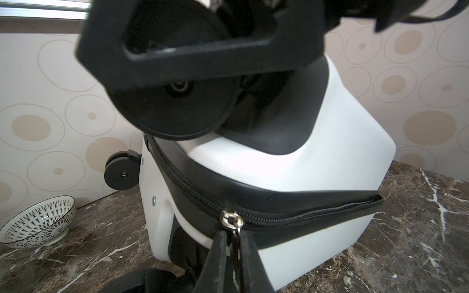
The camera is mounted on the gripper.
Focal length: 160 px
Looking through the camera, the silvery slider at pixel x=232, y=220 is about 3.8 in away.
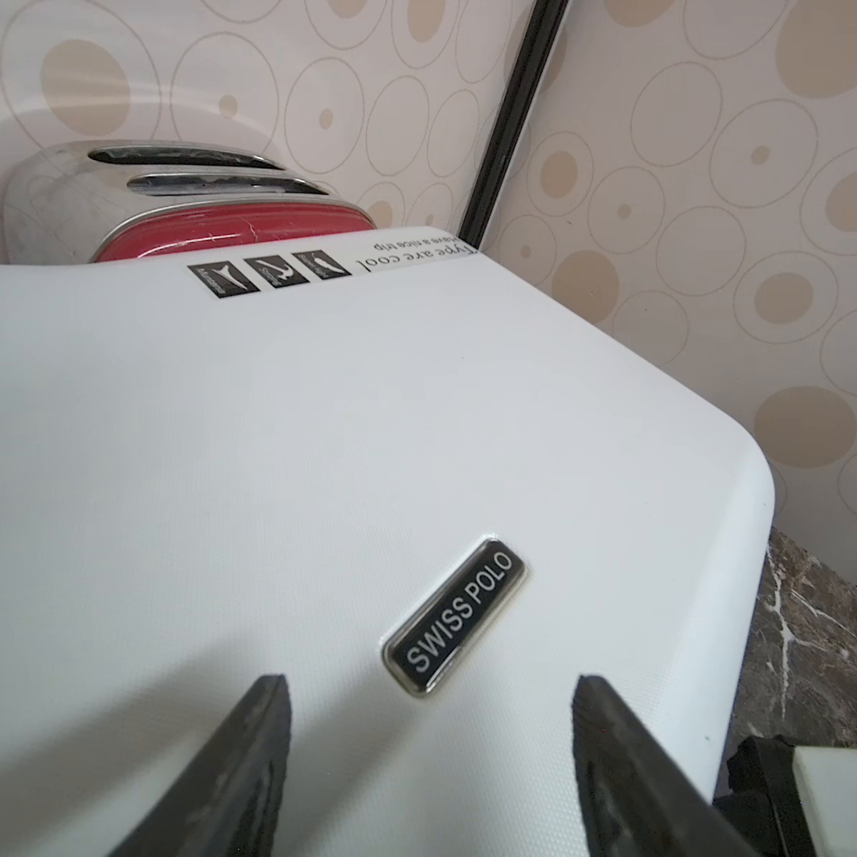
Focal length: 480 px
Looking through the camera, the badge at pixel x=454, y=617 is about 5.2 in away.
